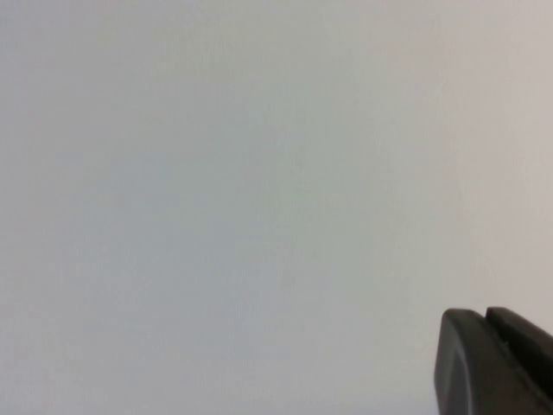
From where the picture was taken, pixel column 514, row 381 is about 8 centimeters away.
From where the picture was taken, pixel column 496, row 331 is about 10 centimeters away.
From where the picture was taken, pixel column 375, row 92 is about 42 centimeters away.
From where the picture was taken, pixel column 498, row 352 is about 9 centimeters away.
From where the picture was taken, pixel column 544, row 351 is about 9 centimeters away.
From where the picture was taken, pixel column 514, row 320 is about 10 centimeters away.
